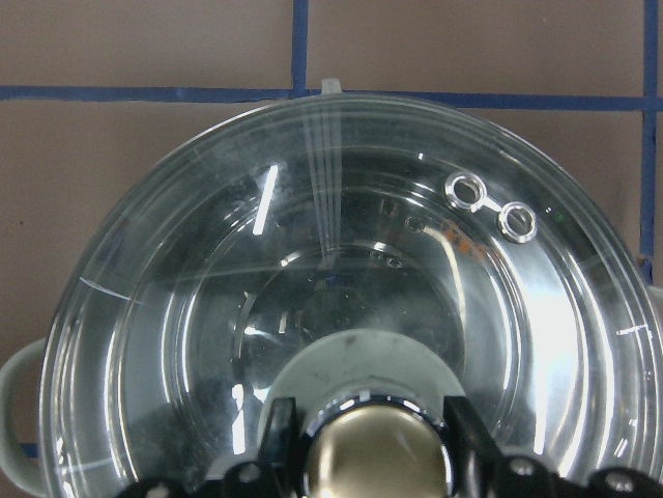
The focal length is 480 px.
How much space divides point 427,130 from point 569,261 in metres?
0.079

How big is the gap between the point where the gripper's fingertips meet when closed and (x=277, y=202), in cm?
10.3

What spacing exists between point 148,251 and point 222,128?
0.058 meters

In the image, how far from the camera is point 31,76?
317 mm

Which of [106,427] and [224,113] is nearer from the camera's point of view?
[106,427]

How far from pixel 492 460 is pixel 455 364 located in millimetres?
153

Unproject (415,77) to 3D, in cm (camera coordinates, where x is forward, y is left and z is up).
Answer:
(32.4, -5.5, 11.5)

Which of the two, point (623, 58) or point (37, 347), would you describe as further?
point (623, 58)

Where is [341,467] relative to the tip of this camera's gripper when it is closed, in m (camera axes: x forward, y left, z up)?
(-0.032, 0.010, 0.000)

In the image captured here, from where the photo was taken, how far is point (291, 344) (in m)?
0.257

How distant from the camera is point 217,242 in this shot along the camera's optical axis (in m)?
0.215

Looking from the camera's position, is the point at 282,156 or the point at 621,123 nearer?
the point at 282,156

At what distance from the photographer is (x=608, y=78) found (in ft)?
1.074

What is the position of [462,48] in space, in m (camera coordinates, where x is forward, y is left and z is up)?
(0.325, -0.087, 0.135)

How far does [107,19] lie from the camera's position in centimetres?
31.8

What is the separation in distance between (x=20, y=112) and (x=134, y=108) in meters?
0.075

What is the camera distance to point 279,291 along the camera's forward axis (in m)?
0.243

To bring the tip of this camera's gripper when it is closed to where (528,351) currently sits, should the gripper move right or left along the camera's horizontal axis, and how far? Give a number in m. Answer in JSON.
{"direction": "right", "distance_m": 0.079}

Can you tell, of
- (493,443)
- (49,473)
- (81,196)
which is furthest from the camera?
(81,196)

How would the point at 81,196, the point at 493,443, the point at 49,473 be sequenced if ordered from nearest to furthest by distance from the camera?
the point at 493,443, the point at 49,473, the point at 81,196

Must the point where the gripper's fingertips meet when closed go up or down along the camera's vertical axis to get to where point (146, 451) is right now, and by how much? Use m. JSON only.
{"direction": "down", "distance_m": 0.030}

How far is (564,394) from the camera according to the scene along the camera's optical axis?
21.3cm

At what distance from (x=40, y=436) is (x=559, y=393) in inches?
8.42

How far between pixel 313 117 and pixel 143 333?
0.379ft

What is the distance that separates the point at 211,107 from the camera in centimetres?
32.1

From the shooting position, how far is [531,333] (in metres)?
0.221

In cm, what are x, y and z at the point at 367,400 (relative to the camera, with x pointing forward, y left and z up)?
(13.4, -0.9, -4.2)
